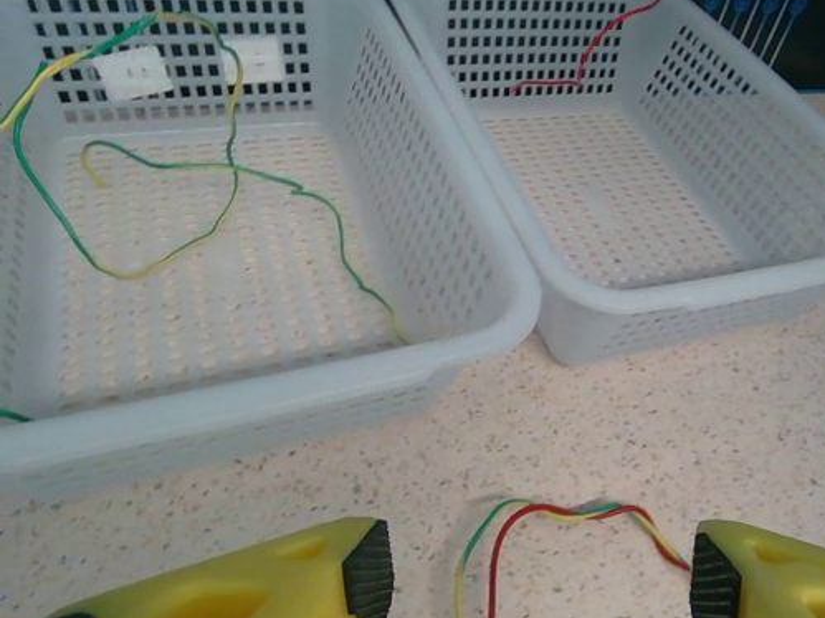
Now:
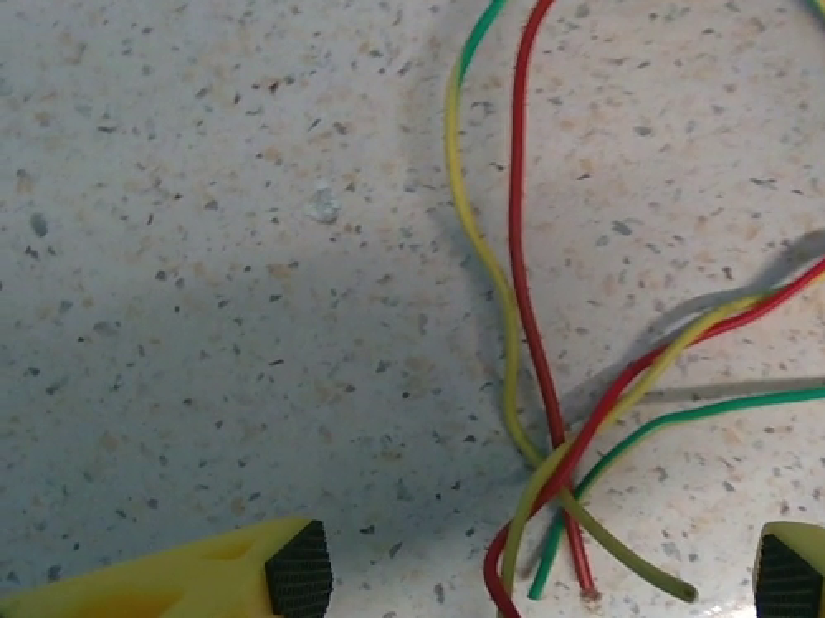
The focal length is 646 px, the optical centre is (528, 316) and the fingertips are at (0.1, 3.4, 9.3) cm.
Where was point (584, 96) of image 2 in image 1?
[525, 571]
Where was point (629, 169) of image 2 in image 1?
[550, 612]
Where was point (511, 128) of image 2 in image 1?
[489, 590]
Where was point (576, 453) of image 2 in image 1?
out of view
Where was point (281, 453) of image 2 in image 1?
out of view
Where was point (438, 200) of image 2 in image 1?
out of view
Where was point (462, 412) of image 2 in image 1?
out of view
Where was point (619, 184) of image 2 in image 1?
out of view
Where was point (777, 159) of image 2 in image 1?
[630, 604]
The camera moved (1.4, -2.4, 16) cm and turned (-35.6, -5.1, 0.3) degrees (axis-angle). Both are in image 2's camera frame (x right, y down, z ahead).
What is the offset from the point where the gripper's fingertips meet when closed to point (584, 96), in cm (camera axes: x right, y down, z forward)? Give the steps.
Same point in image 1: (525, 571)
Lens distortion: too large to triangulate
Estimated depth ≈ 16.3 cm
Right of the camera = (x - centre x) * depth / focal length = (584 - 528) * 16.3 / 646 = 1.4 cm
Down from the camera = (y - centre y) * depth / focal length = (96 - 316) * 16.3 / 646 = -5.6 cm
From the fingertips = (right, down, depth) - fingertips = (1.4, -5.6, 16.3) - (0.1, 3.4, 9.3) = (1.3, -9.0, 7.0) cm
Is that point where the fingertips would close? no
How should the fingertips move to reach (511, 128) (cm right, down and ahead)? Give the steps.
Same point in image 1: (489, 590)
Lens distortion: too large to triangulate
Estimated depth ≈ 16.0 cm
Right of the camera = (x - centre x) * depth / focal length = (511 - 528) * 16.0 / 646 = -0.4 cm
Down from the camera = (y - centre y) * depth / focal length = (128 - 316) * 16.0 / 646 = -4.7 cm
From the fingertips = (right, down, depth) - fingertips = (-0.4, -4.7, 16.0) - (0.1, 3.4, 9.3) = (-0.5, -8.1, 6.7) cm
Is that point where the fingertips would close? no
